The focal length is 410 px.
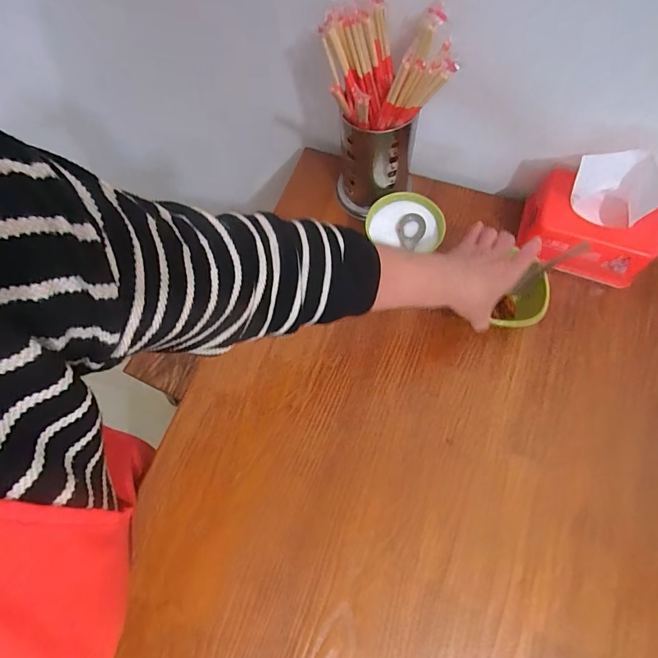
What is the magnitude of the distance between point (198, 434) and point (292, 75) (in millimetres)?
526

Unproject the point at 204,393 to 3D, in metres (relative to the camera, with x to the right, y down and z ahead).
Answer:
(-0.163, 0.084, 0.536)

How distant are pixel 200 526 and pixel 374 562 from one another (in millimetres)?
208

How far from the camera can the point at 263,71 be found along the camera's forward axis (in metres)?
0.59

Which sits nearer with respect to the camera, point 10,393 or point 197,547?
point 10,393

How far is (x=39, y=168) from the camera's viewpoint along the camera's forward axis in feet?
0.54

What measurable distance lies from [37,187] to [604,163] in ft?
1.88

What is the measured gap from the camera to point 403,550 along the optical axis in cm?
47.8

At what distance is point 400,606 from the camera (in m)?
0.46

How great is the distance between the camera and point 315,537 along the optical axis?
488 millimetres

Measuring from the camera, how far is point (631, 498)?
49.0 cm

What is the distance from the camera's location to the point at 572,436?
522mm

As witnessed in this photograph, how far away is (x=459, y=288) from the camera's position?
41.4 cm

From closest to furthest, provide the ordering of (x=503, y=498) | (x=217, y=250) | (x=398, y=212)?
(x=217, y=250)
(x=503, y=498)
(x=398, y=212)

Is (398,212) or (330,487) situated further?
(398,212)

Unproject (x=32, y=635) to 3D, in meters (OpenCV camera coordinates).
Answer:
(-0.131, 0.136, 0.181)

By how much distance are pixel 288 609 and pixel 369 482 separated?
163 mm

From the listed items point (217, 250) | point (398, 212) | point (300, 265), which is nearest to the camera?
point (217, 250)

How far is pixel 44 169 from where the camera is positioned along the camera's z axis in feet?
0.55

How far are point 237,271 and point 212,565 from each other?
0.38m

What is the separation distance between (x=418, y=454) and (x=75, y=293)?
0.44 metres

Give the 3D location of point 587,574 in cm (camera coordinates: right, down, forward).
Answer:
(28.8, 27.3, 46.5)

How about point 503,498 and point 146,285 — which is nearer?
point 146,285
